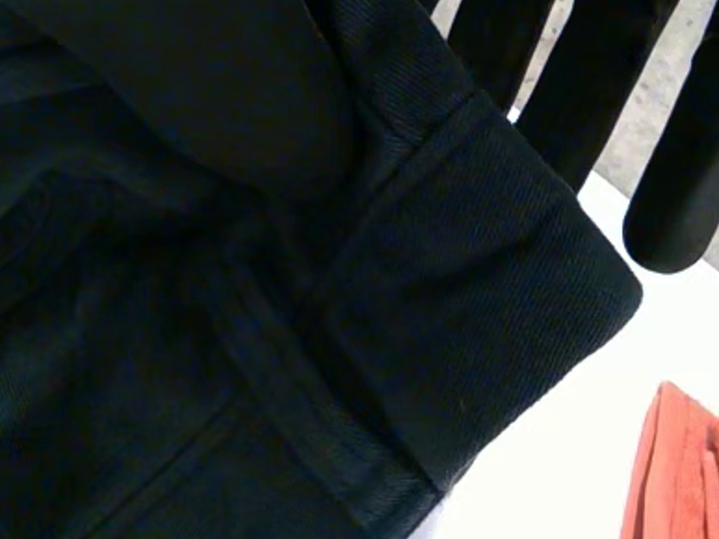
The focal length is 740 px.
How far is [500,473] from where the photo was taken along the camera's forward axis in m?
0.304

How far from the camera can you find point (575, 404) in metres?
0.362

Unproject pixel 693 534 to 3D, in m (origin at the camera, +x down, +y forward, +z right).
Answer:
(0.118, 0.313, 0.148)

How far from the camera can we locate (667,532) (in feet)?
0.999

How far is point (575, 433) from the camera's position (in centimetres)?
34.4

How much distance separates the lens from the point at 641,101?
0.600m

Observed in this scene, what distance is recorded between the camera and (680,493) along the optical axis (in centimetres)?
32.7

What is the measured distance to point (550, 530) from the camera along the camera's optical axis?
0.293 meters

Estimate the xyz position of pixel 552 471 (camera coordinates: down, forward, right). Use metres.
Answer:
(0.089, 0.319, 0.086)

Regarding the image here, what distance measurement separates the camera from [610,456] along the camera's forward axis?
0.344 meters

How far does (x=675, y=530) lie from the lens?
1.012 feet
